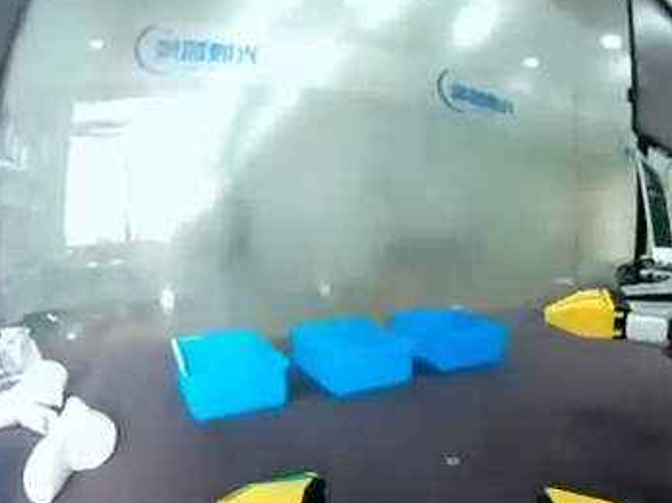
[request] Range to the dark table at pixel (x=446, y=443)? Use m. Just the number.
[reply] 0.349
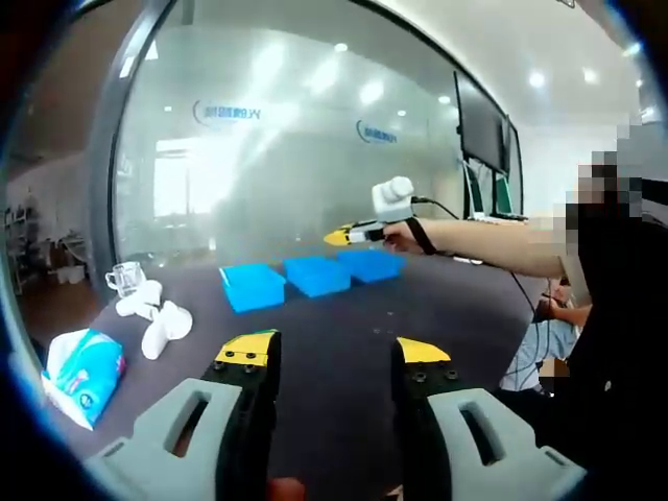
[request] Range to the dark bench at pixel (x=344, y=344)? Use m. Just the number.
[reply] 0.315
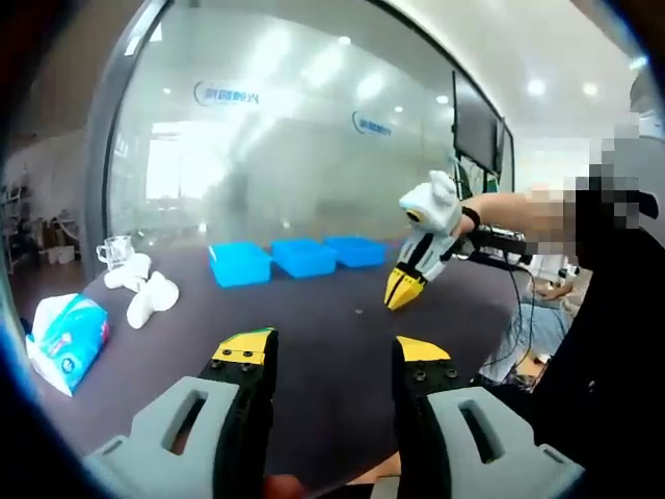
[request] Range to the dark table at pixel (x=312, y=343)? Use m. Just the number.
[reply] 0.273
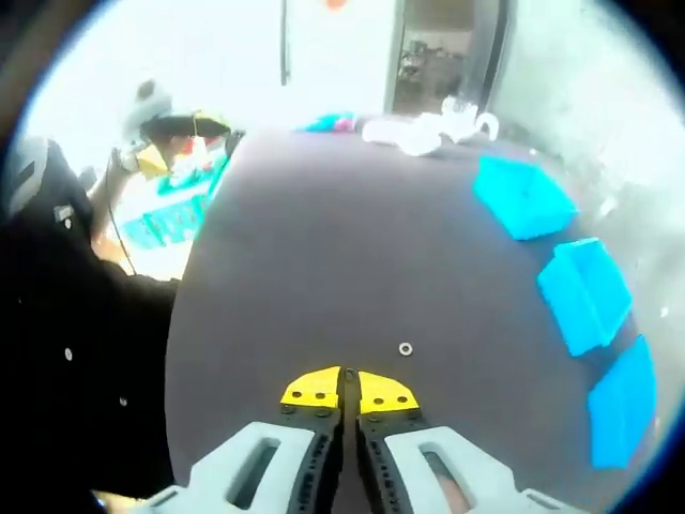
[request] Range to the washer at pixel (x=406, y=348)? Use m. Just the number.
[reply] 0.154
